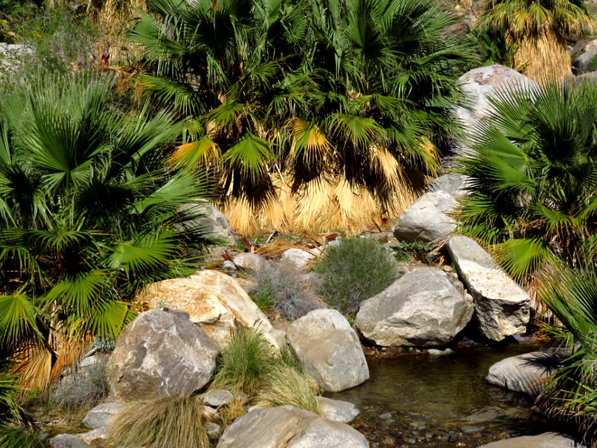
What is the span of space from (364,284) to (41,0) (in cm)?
1300

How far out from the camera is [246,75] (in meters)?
10.5

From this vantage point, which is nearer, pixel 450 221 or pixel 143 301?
pixel 143 301

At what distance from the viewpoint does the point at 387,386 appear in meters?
7.24

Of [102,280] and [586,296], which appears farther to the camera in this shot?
[102,280]

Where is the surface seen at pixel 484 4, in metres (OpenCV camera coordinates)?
(5.56, -6.57, 18.31)

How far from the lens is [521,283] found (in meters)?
8.65

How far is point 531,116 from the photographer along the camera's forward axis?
8875mm

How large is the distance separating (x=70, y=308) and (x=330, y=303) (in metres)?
3.86

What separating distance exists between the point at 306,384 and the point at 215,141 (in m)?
5.96

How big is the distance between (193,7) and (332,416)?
24.7 feet

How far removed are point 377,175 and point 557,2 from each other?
29.1ft

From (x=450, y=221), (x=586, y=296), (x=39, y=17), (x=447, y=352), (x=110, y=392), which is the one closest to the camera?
(x=586, y=296)

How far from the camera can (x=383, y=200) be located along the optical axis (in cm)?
1176

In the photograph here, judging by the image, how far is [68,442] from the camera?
552 cm

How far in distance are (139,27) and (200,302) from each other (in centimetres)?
613

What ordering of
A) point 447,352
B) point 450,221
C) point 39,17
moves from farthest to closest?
point 39,17 > point 450,221 > point 447,352

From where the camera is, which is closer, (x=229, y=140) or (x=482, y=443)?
(x=482, y=443)

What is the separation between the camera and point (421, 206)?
10.3 metres

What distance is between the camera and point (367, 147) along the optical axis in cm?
1119

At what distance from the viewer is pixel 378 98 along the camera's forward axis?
35.8ft

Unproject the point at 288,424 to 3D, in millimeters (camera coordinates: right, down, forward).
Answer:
(-87, 1787, 5474)

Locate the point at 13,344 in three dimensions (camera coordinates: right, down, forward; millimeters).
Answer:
(-2976, 1254, 6417)
